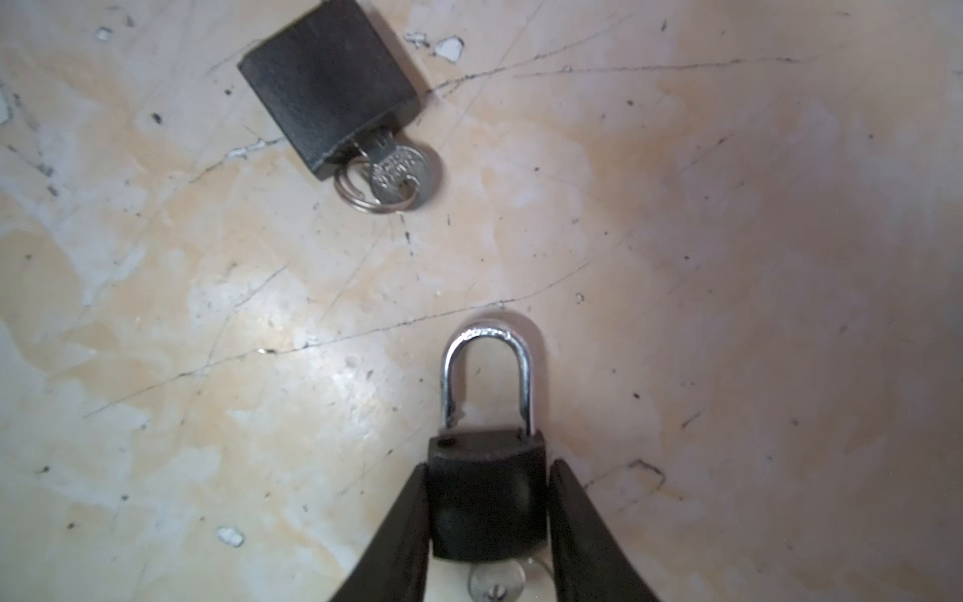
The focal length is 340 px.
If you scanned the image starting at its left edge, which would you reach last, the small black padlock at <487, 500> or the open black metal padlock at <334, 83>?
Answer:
The small black padlock
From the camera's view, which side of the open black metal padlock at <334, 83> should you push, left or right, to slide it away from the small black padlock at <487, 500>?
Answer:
Right
